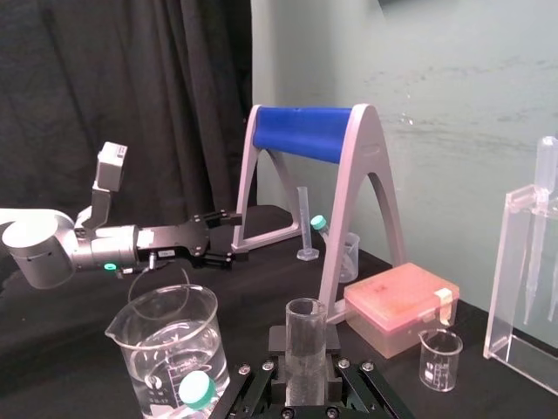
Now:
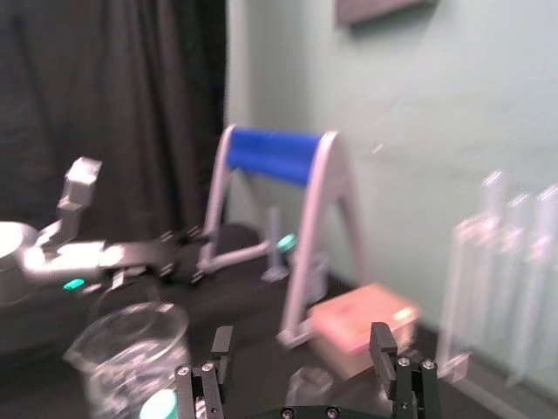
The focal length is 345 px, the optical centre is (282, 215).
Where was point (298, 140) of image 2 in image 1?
[328, 115]
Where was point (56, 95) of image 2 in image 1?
[86, 86]
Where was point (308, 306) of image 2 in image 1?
[341, 287]
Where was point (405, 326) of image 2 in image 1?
[443, 307]
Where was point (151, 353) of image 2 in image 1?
[184, 333]
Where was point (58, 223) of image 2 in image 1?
[91, 209]
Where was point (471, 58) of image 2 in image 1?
[517, 15]
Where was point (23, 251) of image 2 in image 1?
[60, 237]
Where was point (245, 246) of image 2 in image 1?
[274, 228]
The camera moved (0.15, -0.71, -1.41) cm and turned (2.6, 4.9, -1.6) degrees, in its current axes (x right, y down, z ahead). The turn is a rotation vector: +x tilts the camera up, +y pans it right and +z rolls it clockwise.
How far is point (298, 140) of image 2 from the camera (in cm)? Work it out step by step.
In image 1: (328, 115)
Lens distortion: small
Corrected for the turn = (328, 115) rotated by (-2.6, -4.9, 1.6) degrees = (300, 133)
Disparity in y = 133 − 140 = -7 px, too small to triangulate
Depth by eye ≈ 47.4 cm
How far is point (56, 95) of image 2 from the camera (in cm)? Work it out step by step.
In image 1: (86, 86)
Lens distortion: small
Corrected for the turn = (86, 86) rotated by (-2.6, -4.9, 1.6) degrees = (52, 91)
Disparity in x = 52 − 56 = -4 px, too small to triangulate
Depth by eye ≈ 108.7 cm
